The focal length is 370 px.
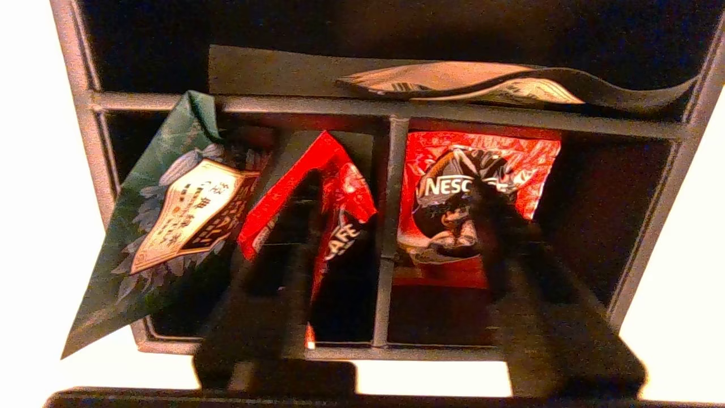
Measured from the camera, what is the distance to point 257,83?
20.2 centimetres

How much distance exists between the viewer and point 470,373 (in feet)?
0.907

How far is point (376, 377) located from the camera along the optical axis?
274mm

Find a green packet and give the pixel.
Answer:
(170,220)
